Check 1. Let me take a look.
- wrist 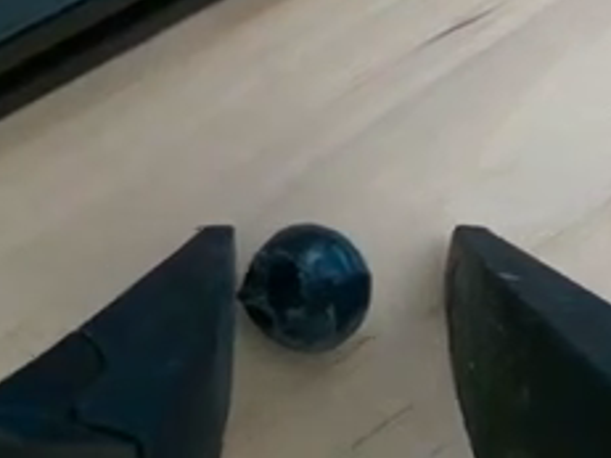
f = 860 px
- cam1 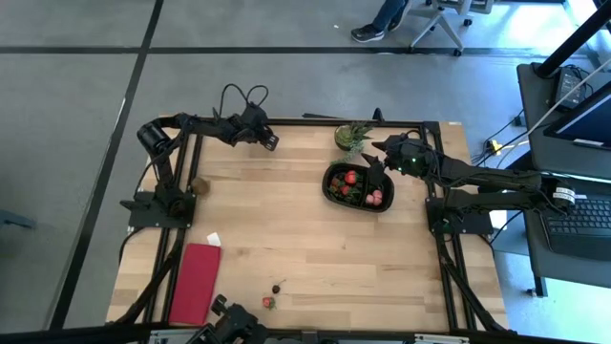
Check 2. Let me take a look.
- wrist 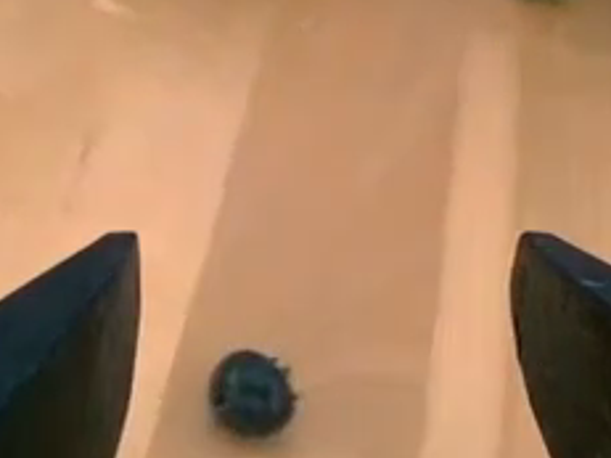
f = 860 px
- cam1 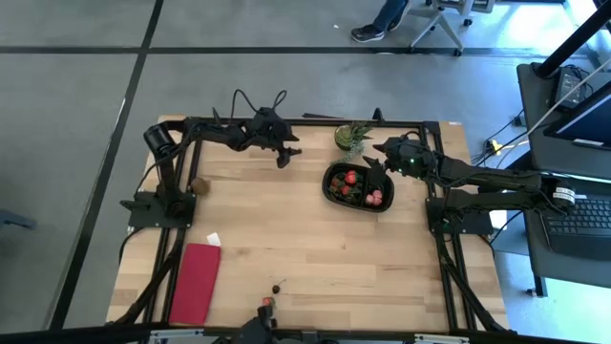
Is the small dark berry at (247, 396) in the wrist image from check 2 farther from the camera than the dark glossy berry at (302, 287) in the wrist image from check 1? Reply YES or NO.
YES
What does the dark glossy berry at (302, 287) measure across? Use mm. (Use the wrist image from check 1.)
15
